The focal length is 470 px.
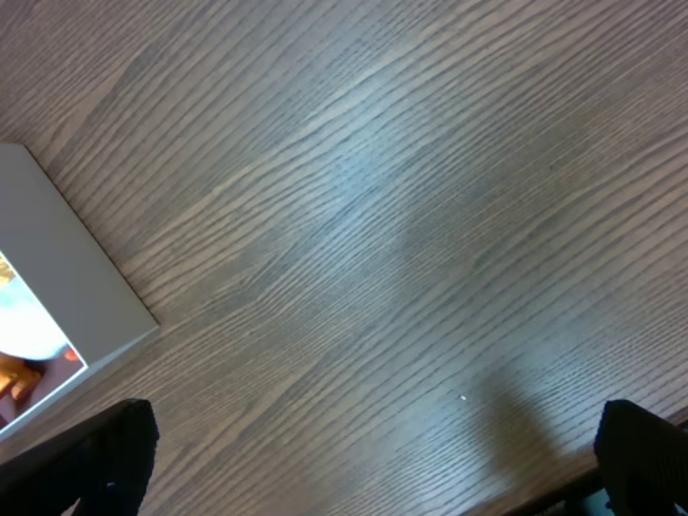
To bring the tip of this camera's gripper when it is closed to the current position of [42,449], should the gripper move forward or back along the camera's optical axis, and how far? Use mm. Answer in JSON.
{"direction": "back", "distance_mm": 22}

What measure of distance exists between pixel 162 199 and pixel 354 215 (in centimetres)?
16.1

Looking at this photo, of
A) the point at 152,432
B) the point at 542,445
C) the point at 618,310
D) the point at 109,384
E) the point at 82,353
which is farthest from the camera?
the point at 109,384

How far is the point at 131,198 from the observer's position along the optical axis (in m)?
0.397

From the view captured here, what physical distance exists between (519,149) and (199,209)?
25.8cm

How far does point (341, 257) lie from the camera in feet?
1.236

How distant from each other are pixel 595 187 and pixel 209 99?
305 mm

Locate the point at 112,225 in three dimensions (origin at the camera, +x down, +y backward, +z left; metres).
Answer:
(-0.027, -0.404, 0.196)

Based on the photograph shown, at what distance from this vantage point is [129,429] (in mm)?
89

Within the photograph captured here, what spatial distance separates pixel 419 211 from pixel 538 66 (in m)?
0.136

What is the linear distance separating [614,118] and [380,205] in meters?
0.183

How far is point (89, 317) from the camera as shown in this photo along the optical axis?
352 millimetres

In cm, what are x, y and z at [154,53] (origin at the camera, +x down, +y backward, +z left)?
(-16.1, -37.3, 15.0)

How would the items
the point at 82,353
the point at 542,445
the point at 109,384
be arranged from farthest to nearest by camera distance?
the point at 109,384, the point at 542,445, the point at 82,353

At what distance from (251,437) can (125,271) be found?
182 millimetres

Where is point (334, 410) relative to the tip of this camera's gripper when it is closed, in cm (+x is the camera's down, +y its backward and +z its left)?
(9.7, -30.6, 1.2)

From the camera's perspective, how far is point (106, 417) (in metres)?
0.084

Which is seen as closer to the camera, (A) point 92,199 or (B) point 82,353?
(B) point 82,353

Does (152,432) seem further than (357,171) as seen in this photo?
No

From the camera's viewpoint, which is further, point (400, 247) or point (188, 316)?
point (188, 316)

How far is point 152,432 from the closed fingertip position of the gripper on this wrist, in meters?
0.044

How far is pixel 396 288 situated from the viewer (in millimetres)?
374

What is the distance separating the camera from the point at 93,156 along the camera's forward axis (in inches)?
15.58

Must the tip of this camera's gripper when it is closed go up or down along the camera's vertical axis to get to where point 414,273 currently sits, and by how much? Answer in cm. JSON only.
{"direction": "up", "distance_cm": 2.2}

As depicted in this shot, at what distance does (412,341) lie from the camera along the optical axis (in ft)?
1.244

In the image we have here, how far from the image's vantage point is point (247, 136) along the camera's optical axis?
0.373 meters

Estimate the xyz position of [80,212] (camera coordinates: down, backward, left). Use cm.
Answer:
(-3.8, -40.6, 22.4)
